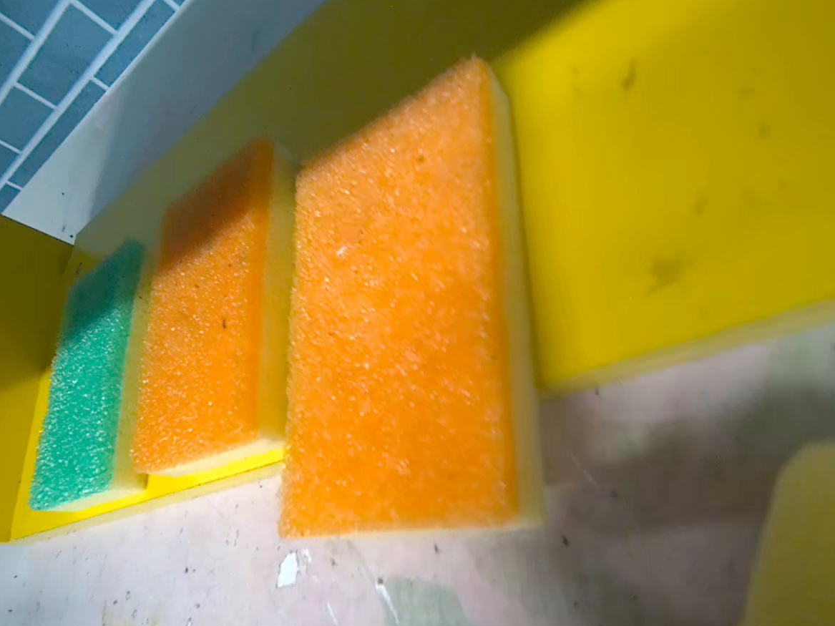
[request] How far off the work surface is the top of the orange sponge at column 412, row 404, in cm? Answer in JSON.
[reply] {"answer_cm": 3.4}
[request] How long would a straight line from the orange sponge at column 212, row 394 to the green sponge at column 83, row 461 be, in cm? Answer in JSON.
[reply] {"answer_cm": 9.4}
